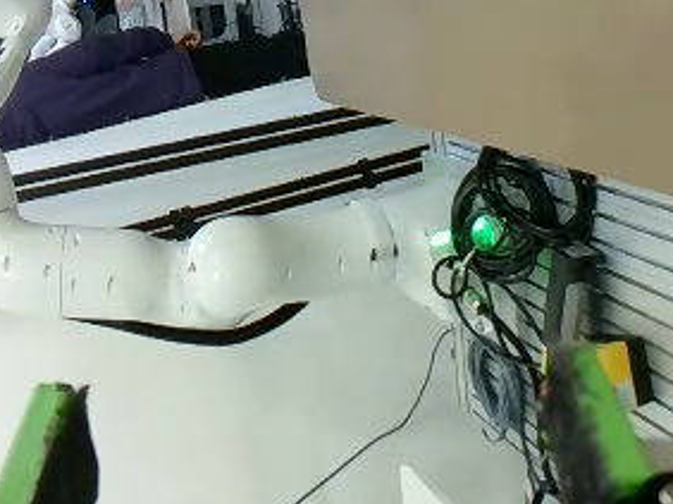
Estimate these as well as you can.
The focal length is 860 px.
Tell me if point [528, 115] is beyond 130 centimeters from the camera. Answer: No
